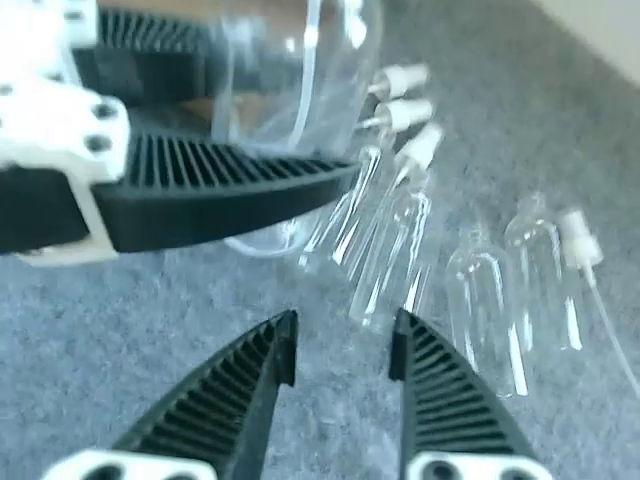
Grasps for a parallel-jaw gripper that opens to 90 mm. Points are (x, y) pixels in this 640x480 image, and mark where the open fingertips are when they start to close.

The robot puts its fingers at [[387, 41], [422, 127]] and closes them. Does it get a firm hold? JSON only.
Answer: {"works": false, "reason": "slips"}

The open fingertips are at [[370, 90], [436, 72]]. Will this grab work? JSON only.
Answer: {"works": true}

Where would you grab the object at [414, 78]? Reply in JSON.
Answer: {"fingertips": [[355, 84], [451, 82]]}

